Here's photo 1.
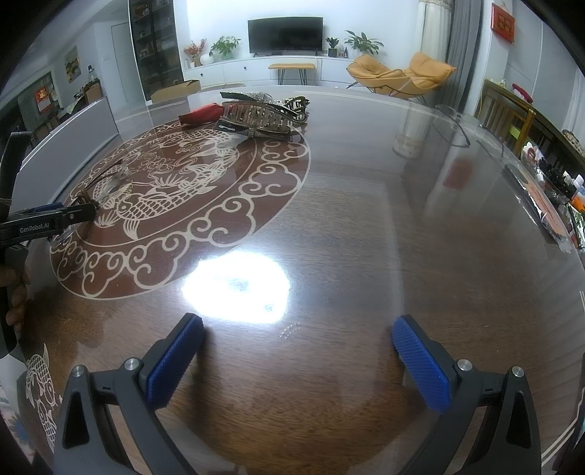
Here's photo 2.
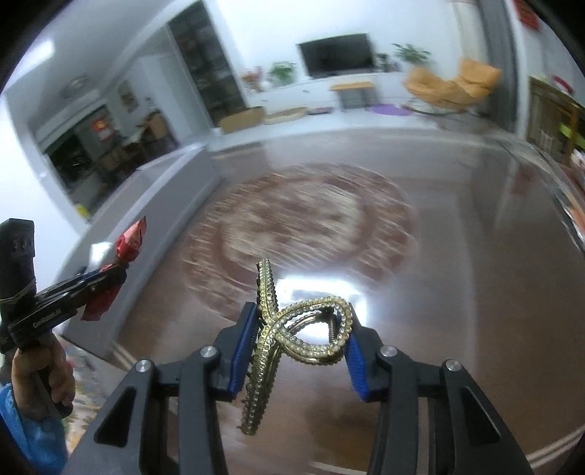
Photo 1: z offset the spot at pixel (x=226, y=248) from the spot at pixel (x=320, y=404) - 56 millimetres
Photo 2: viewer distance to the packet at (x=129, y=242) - 179 millimetres
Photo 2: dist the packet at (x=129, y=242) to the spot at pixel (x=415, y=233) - 316 millimetres
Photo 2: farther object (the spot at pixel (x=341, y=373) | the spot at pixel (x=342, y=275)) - the spot at pixel (x=342, y=275)
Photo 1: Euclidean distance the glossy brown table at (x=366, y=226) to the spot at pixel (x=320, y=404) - 120 millimetres
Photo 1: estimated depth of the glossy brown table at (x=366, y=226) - 157 millimetres
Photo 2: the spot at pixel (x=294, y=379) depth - 179 millimetres
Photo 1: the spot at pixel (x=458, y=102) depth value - 1461 millimetres
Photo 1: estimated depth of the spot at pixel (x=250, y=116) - 217 millimetres
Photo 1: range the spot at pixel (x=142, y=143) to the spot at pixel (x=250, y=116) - 211 millimetres
